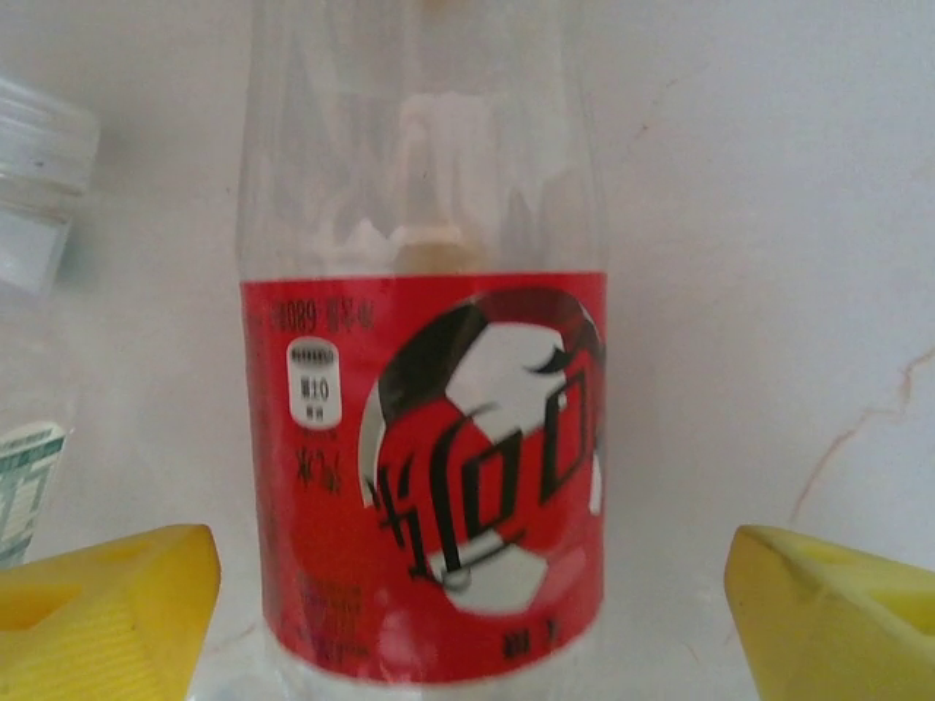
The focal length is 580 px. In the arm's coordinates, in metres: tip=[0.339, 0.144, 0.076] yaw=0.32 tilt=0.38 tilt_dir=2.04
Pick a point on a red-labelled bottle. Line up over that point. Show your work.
Red-labelled bottle: at (424, 466)
Going straight down, the gripper lands at: (472, 555)
Error right in the picture: about -0.007 m
Error up in the picture: about 0.017 m
Picture right, in the arm's axes = (cos(yaw), sin(yaw)) = (cos(0.32), sin(0.32)) = (0.949, 0.315)
Picture up, in the arm's axes = (-sin(yaw), cos(yaw)) = (-0.315, 0.949)
Move = error right * picture right + error up * picture up = -0.007 * (0.949, 0.315) + 0.017 * (-0.315, 0.949) = (-0.012, 0.014) m
Target = tip + move = (0.339, 0.144) + (-0.012, 0.014) = (0.327, 0.158) m
Distance to move = sqrt((-0.012)^2 + 0.014^2) = 0.018 m
Already lined up (within 0.02 m)? 0.018 < 0.02, so yes
